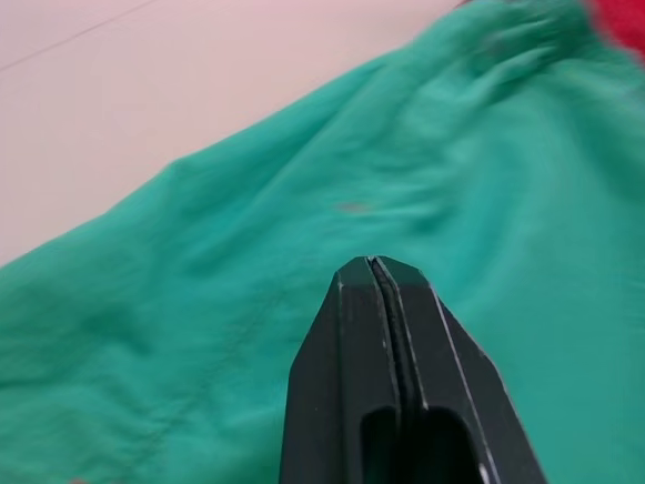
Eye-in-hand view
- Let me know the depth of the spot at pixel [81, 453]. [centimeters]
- ~9.3 cm
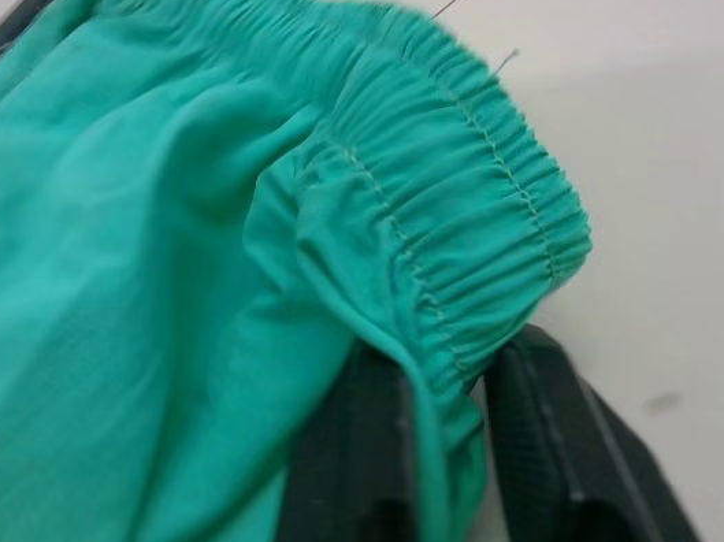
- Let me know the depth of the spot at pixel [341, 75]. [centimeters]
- ~9.6 cm
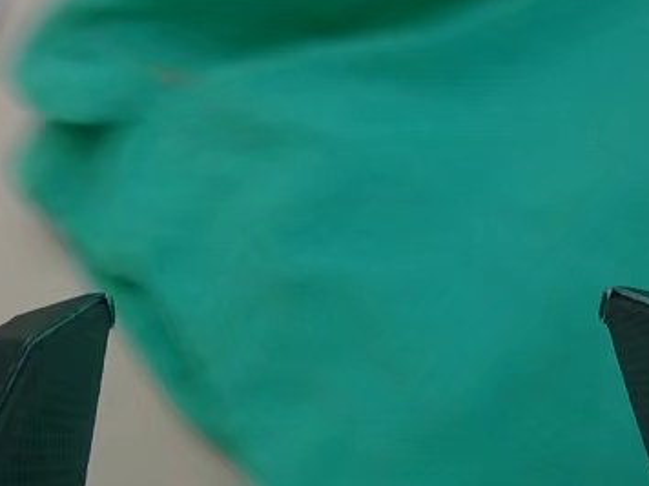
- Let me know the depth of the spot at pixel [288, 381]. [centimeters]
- ~15.9 cm
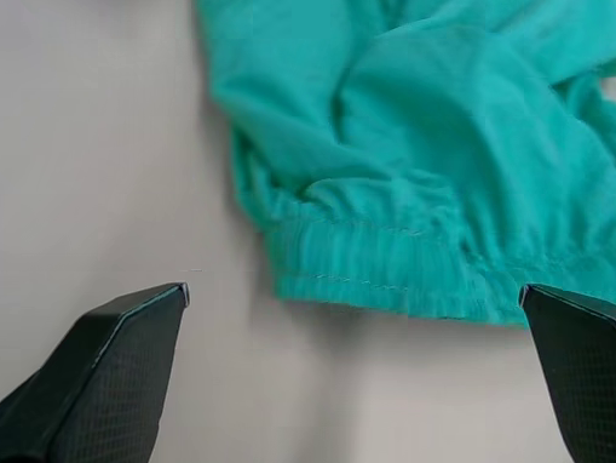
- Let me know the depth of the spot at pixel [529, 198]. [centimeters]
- ~16.8 cm
